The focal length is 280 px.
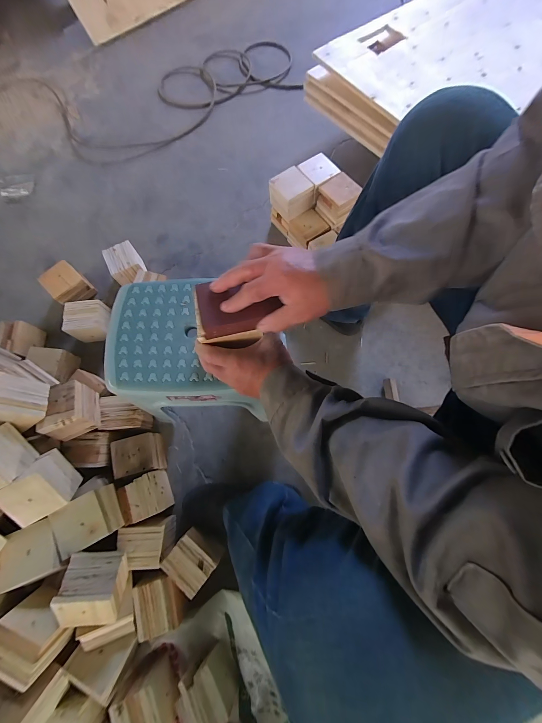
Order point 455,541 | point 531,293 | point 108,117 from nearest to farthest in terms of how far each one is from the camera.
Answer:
point 455,541, point 531,293, point 108,117

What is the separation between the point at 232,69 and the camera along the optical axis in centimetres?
115.2

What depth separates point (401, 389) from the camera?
748 millimetres

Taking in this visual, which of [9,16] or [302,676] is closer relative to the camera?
[302,676]

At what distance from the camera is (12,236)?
91.0cm

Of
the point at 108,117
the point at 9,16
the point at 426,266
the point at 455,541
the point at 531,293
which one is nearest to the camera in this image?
the point at 455,541

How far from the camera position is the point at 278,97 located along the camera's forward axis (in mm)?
1106

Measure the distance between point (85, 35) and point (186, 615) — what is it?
215.9 cm

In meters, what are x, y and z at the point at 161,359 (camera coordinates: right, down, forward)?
(-0.190, -0.004, 0.484)

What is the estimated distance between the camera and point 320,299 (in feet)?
1.047

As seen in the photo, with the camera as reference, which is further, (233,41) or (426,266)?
(233,41)

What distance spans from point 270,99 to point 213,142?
320 millimetres

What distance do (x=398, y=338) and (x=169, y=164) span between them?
39.17 inches

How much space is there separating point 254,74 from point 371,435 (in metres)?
1.513

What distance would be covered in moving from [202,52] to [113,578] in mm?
1828

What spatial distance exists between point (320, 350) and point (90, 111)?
132.1 cm

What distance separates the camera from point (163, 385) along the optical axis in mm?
468

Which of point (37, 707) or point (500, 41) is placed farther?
point (500, 41)

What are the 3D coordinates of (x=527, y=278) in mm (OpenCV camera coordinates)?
(214, -69, 232)

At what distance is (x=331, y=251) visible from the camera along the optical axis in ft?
1.034

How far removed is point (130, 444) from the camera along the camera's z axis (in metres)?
0.666

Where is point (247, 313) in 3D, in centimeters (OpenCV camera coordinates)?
(-3.0, -6.2, 36.0)

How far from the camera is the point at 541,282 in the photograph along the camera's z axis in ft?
0.727
